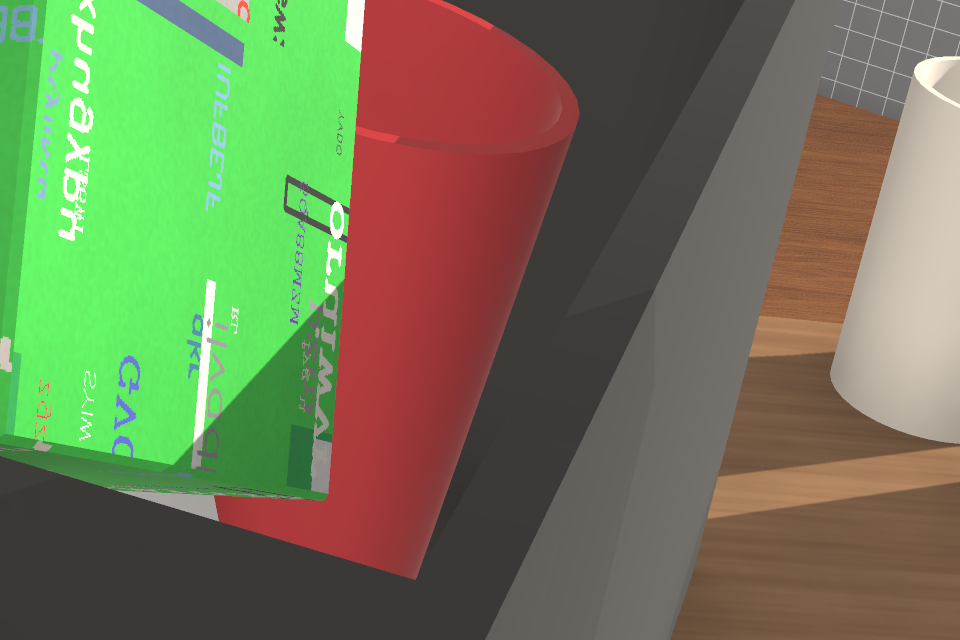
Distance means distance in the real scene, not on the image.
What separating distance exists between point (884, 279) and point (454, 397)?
1.196 ft

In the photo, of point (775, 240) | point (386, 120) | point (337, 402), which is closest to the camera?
point (337, 402)

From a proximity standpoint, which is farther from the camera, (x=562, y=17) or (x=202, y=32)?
(x=562, y=17)

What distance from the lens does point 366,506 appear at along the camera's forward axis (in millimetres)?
336

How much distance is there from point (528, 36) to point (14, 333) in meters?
0.366

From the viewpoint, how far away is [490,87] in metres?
0.360

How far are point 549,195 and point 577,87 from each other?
0.665 ft

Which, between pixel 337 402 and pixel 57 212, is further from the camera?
pixel 337 402

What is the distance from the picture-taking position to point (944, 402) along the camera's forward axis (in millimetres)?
675

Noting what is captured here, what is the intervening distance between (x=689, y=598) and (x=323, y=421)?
0.347m

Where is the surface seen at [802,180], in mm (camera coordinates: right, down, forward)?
(435, -188, 2785)

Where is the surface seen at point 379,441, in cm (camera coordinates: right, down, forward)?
(-1.6, 1.9, 33.0)

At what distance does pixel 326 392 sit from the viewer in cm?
24.0

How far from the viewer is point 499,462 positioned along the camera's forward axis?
0.180 m

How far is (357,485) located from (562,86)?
0.075m

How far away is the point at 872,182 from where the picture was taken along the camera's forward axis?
282.4 cm

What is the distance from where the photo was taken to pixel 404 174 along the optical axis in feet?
0.998

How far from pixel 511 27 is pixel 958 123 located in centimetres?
18.0

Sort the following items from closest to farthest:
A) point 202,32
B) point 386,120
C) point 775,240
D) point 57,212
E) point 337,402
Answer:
point 57,212 → point 202,32 → point 337,402 → point 386,120 → point 775,240

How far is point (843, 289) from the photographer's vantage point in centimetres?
248.2

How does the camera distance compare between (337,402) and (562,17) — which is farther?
(562,17)

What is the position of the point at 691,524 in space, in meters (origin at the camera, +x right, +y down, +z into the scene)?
(0.049, 0.048, 0.481)

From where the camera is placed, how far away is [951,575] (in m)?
0.606
